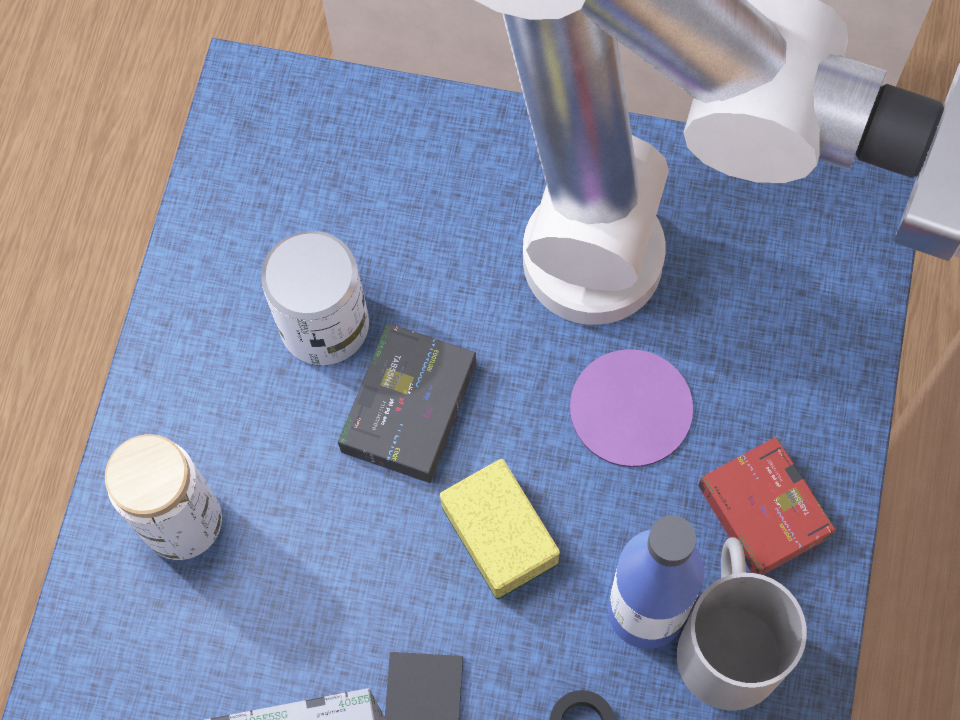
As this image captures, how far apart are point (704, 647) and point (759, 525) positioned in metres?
0.102

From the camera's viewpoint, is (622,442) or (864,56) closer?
(622,442)

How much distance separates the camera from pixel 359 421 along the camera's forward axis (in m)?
1.308

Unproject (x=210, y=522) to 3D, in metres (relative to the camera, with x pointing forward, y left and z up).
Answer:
(1.270, 0.207, -0.125)

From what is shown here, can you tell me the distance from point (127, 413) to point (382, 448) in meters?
0.216

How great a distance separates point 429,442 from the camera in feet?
4.267

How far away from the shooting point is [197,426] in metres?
1.340

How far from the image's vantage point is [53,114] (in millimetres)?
2263

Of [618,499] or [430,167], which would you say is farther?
[430,167]

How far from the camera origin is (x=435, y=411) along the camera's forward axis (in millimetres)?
1309

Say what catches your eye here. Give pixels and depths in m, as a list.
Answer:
- can (316, 297): 1.258 m
- mug (740, 636): 1.268 m

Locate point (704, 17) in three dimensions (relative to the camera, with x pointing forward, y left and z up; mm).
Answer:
(1001, -136, 207)

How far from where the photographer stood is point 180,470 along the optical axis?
1.183m

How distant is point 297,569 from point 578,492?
229mm

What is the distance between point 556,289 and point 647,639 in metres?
0.291

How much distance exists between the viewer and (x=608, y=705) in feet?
4.060

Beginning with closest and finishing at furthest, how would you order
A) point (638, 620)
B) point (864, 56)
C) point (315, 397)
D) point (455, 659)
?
point (638, 620) < point (455, 659) < point (315, 397) < point (864, 56)

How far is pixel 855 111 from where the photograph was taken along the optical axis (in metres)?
1.056
